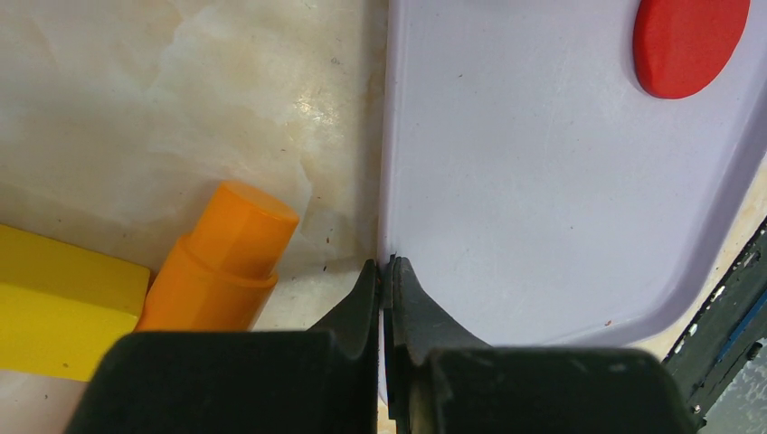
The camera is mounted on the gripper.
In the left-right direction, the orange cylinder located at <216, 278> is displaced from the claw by 4.7 centimeters to the left.
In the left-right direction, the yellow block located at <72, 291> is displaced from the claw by 8.0 centimeters to the left.
